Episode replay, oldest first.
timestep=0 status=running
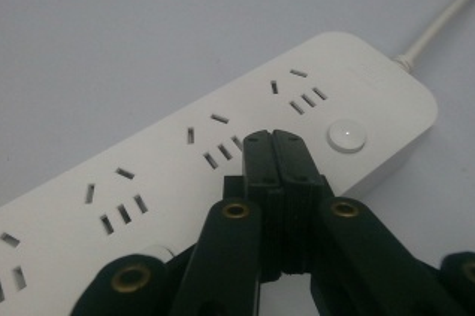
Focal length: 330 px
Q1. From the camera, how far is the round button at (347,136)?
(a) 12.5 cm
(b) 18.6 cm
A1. a

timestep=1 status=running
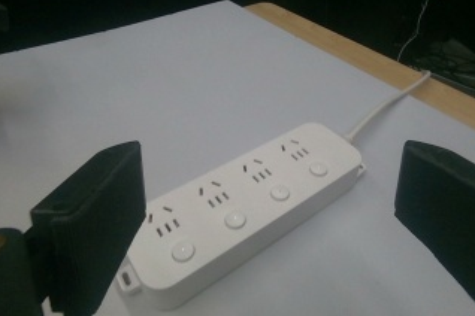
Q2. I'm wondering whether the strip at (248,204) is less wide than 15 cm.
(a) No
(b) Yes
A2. b

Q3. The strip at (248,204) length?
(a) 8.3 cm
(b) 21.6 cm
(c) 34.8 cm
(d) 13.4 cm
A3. b

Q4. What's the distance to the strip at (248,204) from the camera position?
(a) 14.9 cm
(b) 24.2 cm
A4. b

